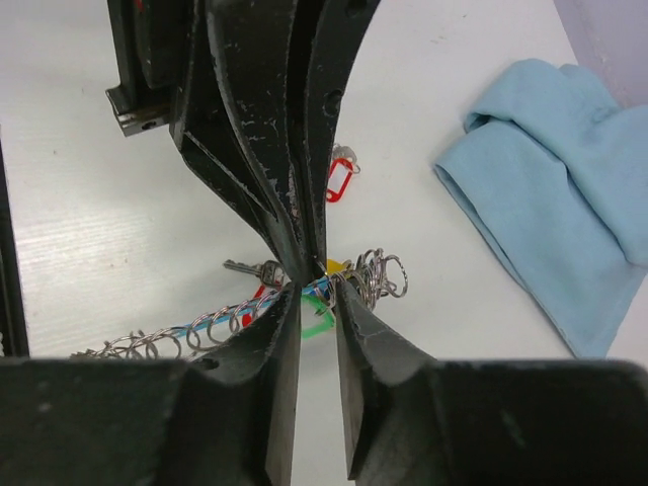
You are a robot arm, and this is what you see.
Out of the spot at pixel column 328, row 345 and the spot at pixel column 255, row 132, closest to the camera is the spot at pixel column 255, row 132.
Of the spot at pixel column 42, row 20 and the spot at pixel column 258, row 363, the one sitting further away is the spot at pixel column 42, row 20.
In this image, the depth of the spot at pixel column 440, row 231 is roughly 408 mm.
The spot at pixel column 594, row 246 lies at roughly 422 mm from the camera.
